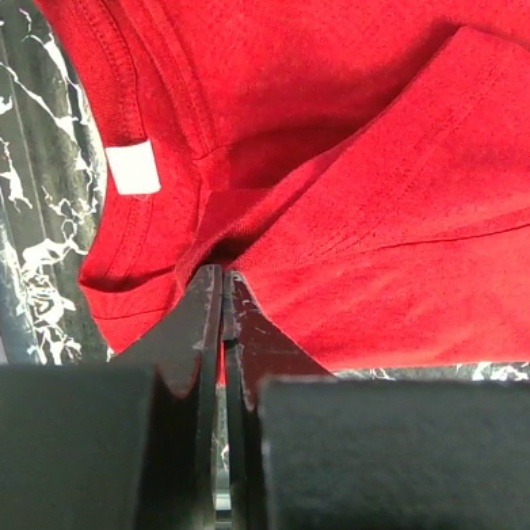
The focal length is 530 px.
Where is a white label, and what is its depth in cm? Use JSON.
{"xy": [130, 163], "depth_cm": 24.7}
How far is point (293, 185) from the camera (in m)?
0.201
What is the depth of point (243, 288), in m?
0.126
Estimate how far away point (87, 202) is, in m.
0.268
